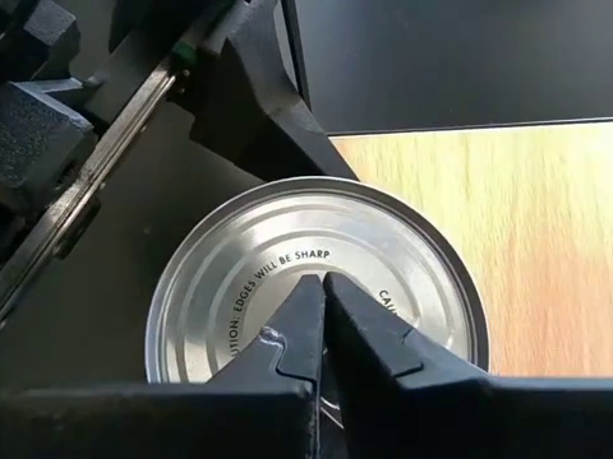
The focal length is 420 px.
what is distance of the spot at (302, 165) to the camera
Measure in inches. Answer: I'd say 5.3 in.
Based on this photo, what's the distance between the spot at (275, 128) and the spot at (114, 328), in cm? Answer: 11.5 cm
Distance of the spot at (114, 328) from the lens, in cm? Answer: 17.6 cm or so.
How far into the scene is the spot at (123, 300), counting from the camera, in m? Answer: Somewhere near 0.180 m.
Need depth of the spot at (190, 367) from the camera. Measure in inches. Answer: It's roughly 4.5 in from the lens.
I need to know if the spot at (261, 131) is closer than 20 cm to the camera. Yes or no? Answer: Yes
